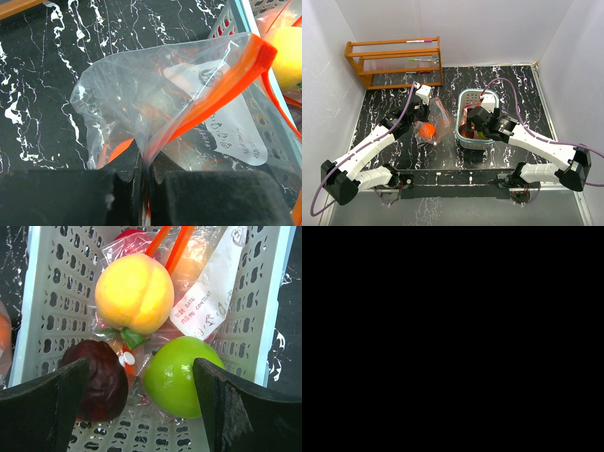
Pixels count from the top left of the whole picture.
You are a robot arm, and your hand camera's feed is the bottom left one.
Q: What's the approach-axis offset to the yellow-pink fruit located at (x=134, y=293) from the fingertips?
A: 5.5 cm
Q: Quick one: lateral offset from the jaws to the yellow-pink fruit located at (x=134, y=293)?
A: 0.6 cm left
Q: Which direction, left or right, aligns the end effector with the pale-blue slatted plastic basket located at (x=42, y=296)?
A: left
